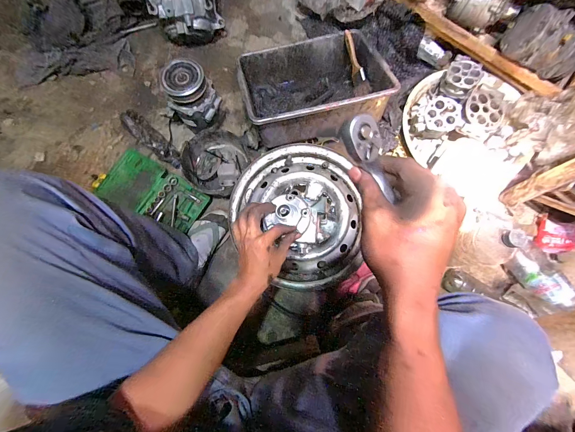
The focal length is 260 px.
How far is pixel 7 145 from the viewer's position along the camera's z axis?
32.09 inches

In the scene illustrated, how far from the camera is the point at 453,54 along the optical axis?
2.587 ft

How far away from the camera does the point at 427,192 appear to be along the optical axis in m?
0.209

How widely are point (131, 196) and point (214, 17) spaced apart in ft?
2.033

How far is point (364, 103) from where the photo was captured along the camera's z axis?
68.5 cm

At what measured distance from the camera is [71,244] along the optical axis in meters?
0.334

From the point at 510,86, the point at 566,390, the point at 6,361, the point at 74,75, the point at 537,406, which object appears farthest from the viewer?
the point at 74,75

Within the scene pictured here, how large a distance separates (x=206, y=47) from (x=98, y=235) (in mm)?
829

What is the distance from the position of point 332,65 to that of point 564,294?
88.1 cm

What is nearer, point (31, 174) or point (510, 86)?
point (31, 174)

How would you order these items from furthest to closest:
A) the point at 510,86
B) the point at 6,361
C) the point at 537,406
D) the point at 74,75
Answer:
the point at 74,75
the point at 510,86
the point at 6,361
the point at 537,406

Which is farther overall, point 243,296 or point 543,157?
point 543,157

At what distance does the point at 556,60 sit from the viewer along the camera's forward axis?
2.203 ft

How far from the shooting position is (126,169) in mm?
816

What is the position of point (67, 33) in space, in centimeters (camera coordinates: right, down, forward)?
(-72.1, -59.8, 86.6)

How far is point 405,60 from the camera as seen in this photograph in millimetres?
824

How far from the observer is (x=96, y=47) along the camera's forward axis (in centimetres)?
87.2

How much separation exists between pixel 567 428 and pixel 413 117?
85.3 centimetres

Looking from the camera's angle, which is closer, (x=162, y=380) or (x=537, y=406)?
(x=537, y=406)

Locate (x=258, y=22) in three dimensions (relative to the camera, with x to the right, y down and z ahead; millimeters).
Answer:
(-104, -686, 941)

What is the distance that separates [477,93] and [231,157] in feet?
2.347

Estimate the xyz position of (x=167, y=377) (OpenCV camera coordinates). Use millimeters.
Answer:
(-150, 202, 332)

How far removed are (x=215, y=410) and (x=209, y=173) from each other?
0.583 m
